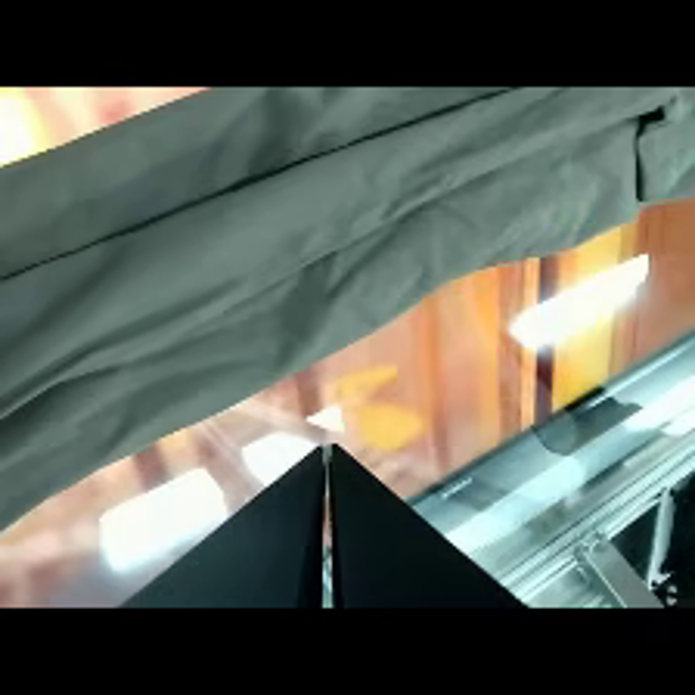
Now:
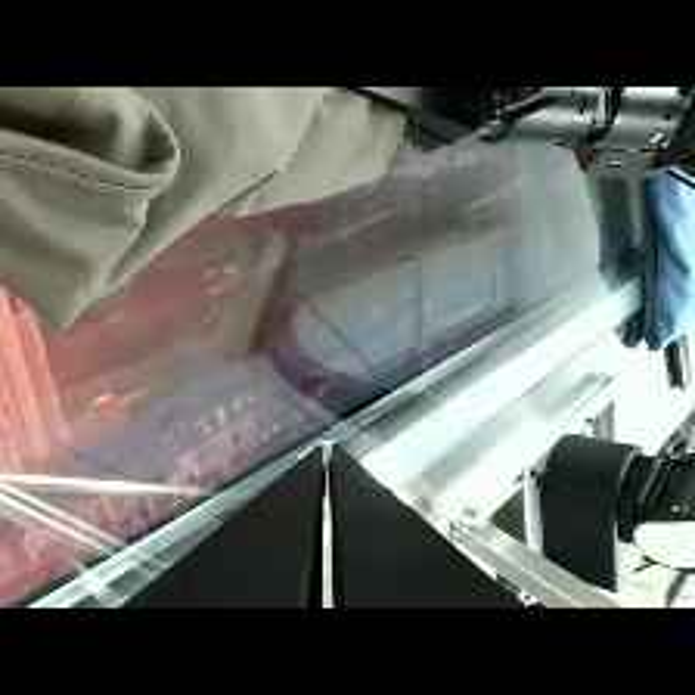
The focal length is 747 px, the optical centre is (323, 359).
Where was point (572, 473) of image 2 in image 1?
out of view
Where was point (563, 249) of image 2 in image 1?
out of view
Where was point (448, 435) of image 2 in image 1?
[589, 470]
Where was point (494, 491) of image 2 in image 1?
[626, 514]
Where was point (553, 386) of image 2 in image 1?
out of view
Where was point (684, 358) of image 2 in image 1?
out of view
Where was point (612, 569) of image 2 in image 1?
out of view
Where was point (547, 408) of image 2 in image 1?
out of view
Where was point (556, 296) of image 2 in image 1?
out of view
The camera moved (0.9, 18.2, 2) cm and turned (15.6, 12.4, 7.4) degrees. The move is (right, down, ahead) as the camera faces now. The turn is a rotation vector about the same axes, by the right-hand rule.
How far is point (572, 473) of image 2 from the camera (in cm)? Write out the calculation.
Match in image 1: out of view, so can't triangulate
Estimated depth ≈ 69.0 cm
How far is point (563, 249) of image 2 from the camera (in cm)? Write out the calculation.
Match in image 1: out of view, so can't triangulate
Estimated depth ≈ 74.6 cm
